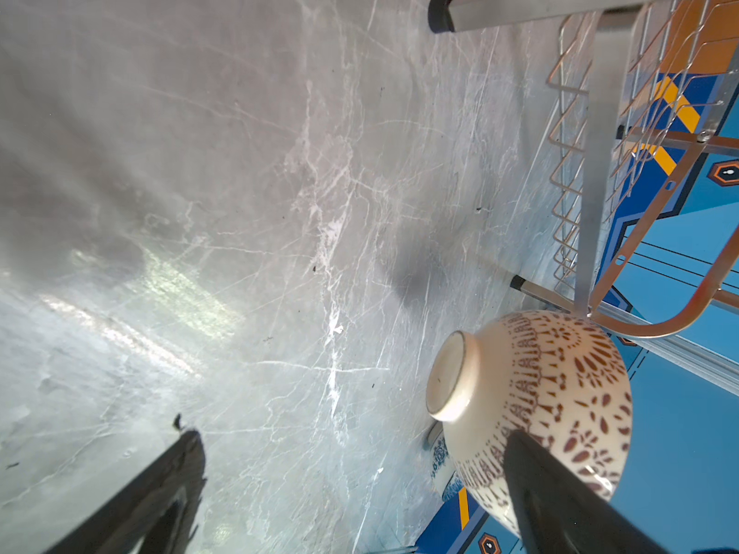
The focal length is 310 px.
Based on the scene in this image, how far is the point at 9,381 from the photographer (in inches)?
4.16

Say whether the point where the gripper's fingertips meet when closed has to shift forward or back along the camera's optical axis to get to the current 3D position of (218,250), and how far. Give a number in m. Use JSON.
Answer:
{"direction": "forward", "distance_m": 0.040}

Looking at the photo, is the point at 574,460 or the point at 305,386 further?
the point at 305,386

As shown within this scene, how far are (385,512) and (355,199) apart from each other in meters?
0.465

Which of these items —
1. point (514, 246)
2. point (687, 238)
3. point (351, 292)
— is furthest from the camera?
point (687, 238)

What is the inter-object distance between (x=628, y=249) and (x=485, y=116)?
24.6 centimetres

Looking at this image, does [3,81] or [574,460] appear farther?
[574,460]

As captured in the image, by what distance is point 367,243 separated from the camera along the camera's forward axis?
0.196 m

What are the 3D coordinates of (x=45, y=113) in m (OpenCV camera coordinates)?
(-0.094, -0.044, 0.085)

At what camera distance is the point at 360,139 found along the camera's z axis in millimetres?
159

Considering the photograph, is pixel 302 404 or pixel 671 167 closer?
pixel 302 404

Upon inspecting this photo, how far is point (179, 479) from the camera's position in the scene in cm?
7.7

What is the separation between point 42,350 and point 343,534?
1.318 feet

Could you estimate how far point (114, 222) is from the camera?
0.106 meters

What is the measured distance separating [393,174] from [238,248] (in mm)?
97

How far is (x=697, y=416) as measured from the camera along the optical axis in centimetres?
71.7

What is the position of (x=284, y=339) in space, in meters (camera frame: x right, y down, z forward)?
(-0.051, 0.035, 0.184)

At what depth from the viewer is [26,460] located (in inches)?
4.73

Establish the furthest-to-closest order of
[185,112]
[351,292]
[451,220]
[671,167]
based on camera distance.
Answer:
[671,167]
[451,220]
[351,292]
[185,112]

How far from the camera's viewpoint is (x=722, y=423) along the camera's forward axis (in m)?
0.697

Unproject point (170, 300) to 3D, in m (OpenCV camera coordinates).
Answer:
(-0.086, 0.009, 0.131)

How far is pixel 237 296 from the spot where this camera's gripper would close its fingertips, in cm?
9.2

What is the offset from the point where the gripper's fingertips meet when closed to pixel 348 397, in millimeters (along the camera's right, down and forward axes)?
(-13, 44, 164)

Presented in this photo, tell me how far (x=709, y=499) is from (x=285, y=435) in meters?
0.894

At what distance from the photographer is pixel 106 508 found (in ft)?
0.204

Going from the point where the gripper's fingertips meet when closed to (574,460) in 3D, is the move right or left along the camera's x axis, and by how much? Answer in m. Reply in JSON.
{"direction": "right", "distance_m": 0.092}

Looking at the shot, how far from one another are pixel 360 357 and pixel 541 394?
131 mm
